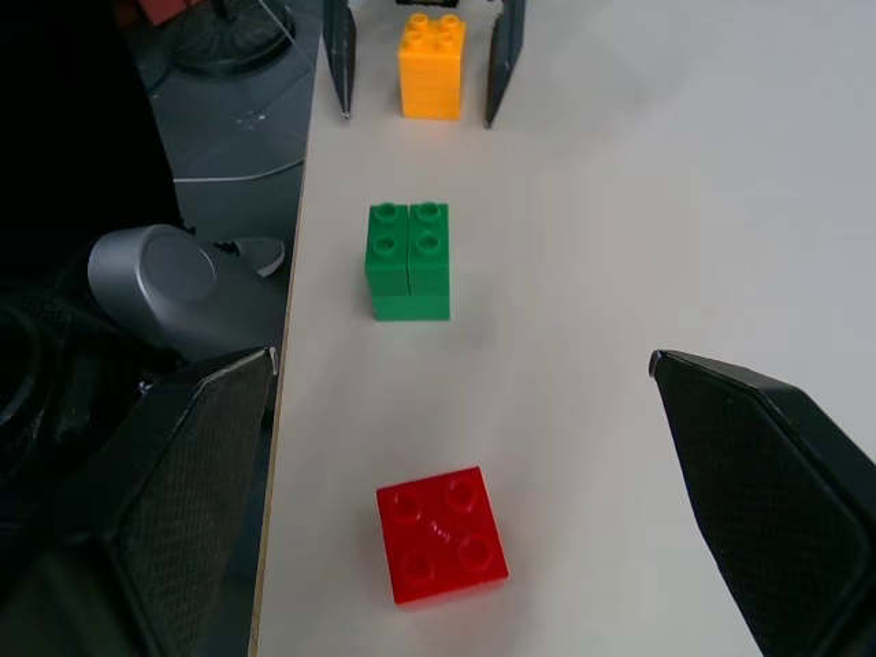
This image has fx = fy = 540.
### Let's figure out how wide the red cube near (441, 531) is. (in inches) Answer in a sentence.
The physical width of the red cube near (441, 531) comes out to 1.2 in.

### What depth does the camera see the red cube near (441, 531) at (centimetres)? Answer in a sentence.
The red cube near (441, 531) lies at roughly 14.6 cm from the camera.

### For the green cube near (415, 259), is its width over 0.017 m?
Yes.

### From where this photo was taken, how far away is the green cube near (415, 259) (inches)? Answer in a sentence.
The camera sees the green cube near (415, 259) at a depth of 7.6 in.

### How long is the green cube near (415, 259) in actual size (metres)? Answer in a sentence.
Based on the photo, the length of the green cube near (415, 259) is estimated at 0.045 m.

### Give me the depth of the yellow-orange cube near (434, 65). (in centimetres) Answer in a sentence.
The distance from the camera to the yellow-orange cube near (434, 65) is 25.9 cm.

